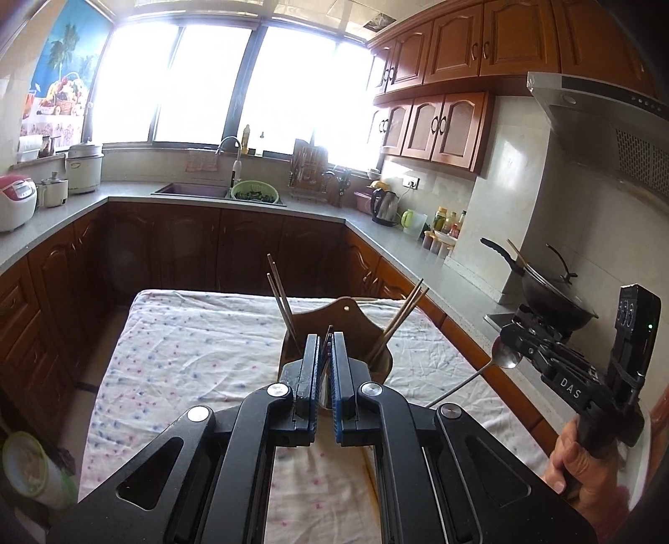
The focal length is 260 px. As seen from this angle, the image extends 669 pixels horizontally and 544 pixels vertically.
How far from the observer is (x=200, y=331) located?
0.47 meters

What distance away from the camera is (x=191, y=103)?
4.968 feet

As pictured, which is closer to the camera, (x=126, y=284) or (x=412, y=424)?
(x=412, y=424)

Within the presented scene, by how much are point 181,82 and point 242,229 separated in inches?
57.04

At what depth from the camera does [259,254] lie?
1.47 m

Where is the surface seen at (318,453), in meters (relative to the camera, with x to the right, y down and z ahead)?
(-0.005, 0.252, 0.302)

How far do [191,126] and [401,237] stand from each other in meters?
1.78

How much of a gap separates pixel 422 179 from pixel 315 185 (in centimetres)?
77.3

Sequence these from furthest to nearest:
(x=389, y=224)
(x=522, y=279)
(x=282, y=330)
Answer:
1. (x=389, y=224)
2. (x=522, y=279)
3. (x=282, y=330)

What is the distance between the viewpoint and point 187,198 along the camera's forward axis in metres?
1.21

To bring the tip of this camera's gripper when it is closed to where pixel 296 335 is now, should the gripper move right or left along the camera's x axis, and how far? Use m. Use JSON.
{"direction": "left", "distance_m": 0.035}

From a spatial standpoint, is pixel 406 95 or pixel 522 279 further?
pixel 406 95

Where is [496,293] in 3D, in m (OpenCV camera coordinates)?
(0.699, 0.075, 0.860)

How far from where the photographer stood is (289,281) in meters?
1.59

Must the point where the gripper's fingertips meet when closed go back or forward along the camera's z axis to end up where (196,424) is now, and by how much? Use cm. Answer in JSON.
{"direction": "back", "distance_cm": 7.4}

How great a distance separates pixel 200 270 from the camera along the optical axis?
140.7 cm

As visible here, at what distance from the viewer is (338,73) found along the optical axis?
1.70m

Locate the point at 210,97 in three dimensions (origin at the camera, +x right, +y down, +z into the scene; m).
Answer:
(-0.876, -1.390, 1.540)

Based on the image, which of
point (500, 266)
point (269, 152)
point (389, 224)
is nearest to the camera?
point (500, 266)

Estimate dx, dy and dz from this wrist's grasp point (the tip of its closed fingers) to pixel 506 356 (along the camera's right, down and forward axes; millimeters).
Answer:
(195, 52, 81)

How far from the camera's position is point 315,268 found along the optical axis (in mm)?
1597

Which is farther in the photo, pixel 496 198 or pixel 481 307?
pixel 496 198

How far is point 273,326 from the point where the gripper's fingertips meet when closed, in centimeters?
43.5

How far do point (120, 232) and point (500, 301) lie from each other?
6.298 feet

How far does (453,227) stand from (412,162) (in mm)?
775

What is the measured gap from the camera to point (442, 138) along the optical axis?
1093 millimetres

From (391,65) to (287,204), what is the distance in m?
1.24
